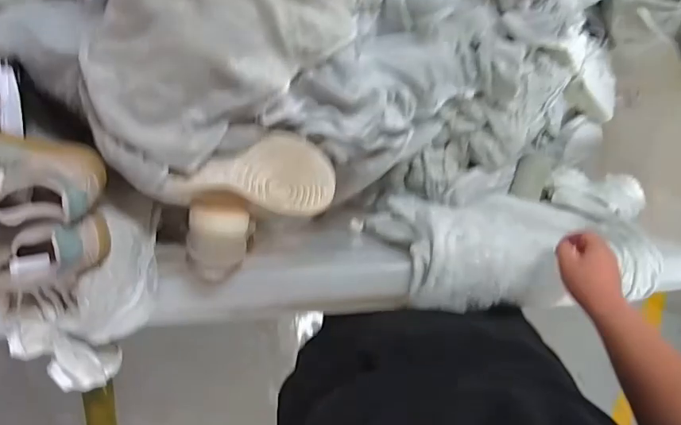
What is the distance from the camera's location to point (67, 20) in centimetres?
46.5

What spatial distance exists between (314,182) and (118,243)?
256 millimetres

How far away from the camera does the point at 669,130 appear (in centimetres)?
77.7

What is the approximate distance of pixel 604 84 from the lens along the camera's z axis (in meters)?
0.916

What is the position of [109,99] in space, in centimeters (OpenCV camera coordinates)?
(-24.6, -13.3, 48.2)

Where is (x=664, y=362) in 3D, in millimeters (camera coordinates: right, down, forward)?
(321, 130, 390)

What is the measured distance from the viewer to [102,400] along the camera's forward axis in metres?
1.368

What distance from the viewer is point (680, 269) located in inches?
27.34

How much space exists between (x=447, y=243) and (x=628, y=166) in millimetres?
509

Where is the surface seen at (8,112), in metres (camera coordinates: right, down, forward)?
(-0.381, -0.140, 0.471)

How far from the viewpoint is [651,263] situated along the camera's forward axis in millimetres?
693

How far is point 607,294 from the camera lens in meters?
0.499

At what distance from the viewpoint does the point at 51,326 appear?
548 mm

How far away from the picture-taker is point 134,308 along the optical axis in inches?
22.29
